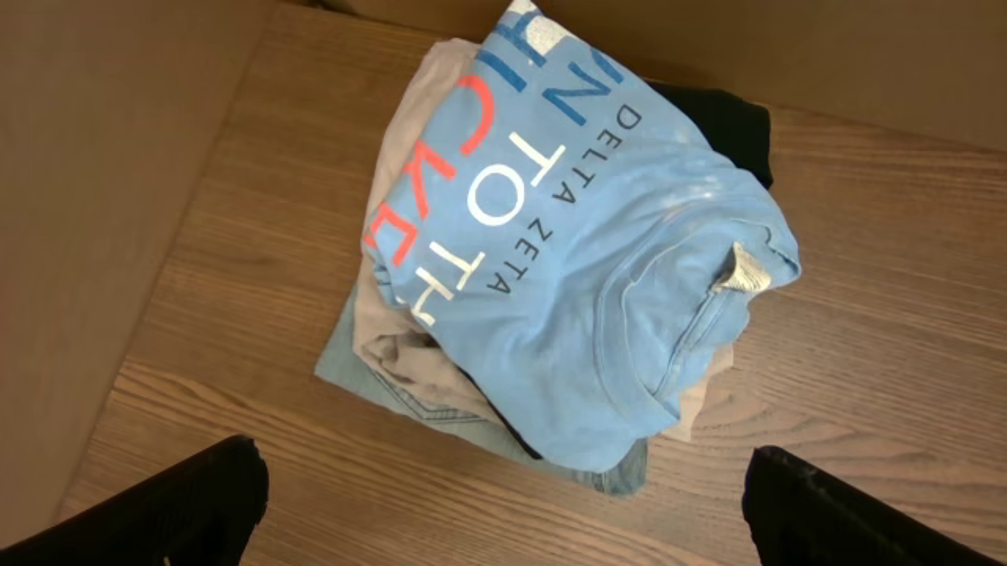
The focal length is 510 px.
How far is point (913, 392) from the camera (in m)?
0.39
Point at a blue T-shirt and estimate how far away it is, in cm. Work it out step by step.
Location: (578, 244)
Edge pixels: (425, 130), (707, 362)
Apparent span = √((707 - 425)² + (362 - 130)²) = 365 px
Real span ≈ 21.7 cm
Depth = focal length × real span / apparent span = 510 × 21.7 / 365 = 30.3 cm
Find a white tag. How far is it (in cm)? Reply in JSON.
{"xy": [749, 280], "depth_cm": 28.6}
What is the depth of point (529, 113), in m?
0.31
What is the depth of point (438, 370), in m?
0.35
